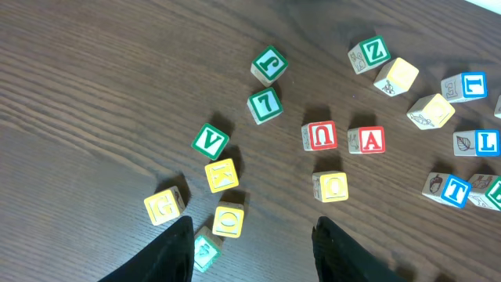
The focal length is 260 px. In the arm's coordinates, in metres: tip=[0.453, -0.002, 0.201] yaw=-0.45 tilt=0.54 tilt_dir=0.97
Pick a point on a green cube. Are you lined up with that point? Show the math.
Green cube: pixel (211, 140)
Spot straight below the gripper: (235, 185)
Offset right in the image ≈ -0.026 m
Offset up in the image ≈ 0.047 m
Image right, in the arm's axes = (cos(yaw), sin(yaw)) = (cos(-0.45), sin(-0.45)) = (0.900, -0.435)
Image up, in the arm's axes = (-sin(yaw), cos(yaw)) = (0.435, 0.900)
Move = offset right × image right + offset up × image up = -0.026 × (0.900, -0.435) + 0.047 × (0.435, 0.900) = (-0.003, 0.054) m
New position = tip + move = (0.453, -0.002) + (-0.003, 0.054) = (0.450, 0.052) m
Distance to move = √((-0.003)² + 0.054²) = 0.054 m
Lined up (within 0.02 m)? 0.054 ≥ 0.02, so no
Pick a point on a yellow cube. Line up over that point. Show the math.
Yellow cube: pixel (220, 169)
Spot straight below the gripper: (235, 185)
Offset right in the image ≈ -0.016 m
Offset up in the image ≈ 0.017 m
Image right, in the arm's axes = (cos(yaw), sin(yaw)) = (cos(-0.45), sin(-0.45)) = (0.900, -0.435)
Image up, in the arm's axes = (-sin(yaw), cos(yaw)) = (0.435, 0.900)
Move = offset right × image right + offset up × image up = -0.016 × (0.900, -0.435) + 0.017 × (0.435, 0.900) = (-0.007, 0.022) m
New position = tip + move = (0.453, -0.002) + (-0.007, 0.022) = (0.446, 0.020) m
Distance to move = √((-0.007)² + 0.022²) = 0.023 m
Lined up before the move (within 0.02 m)? 0.023 ≥ 0.02, so no
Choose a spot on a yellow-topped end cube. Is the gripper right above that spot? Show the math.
Yellow-topped end cube: pixel (228, 218)
Spot straight below the gripper: (235, 185)
Offset right in the image ≈ -0.007 m
Offset up in the image ≈ -0.034 m
Image right, in the arm's axes = (cos(yaw), sin(yaw)) = (cos(-0.45), sin(-0.45)) = (0.900, -0.435)
Image up, in the arm's axes = (-sin(yaw), cos(yaw)) = (0.435, 0.900)
Move = offset right × image right + offset up × image up = -0.007 × (0.900, -0.435) + (-0.034) × (0.435, 0.900) = (-0.021, -0.028) m
New position = tip + move = (0.453, -0.002) + (-0.021, -0.028) = (0.432, -0.030) m
Distance to move = √((-0.021)² + (-0.028)²) = 0.035 m
Lined up (within 0.02 m)? 0.035 ≥ 0.02, so no
